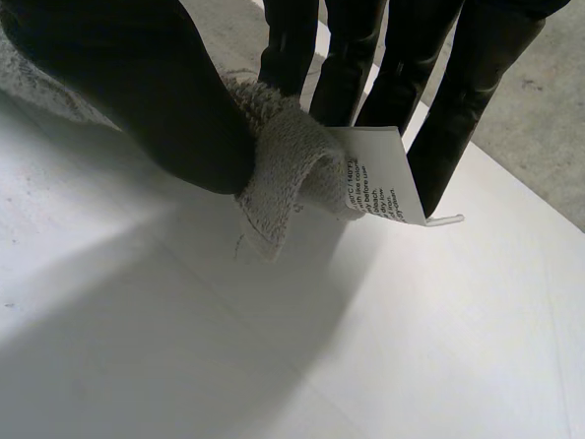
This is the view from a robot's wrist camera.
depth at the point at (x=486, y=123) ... 573 mm
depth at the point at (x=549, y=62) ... 510 mm
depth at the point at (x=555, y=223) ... 515 mm
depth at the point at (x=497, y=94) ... 551 mm
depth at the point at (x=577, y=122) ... 521 mm
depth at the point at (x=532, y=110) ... 540 mm
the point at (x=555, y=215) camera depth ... 553 mm
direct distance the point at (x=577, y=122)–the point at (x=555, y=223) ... 144 mm
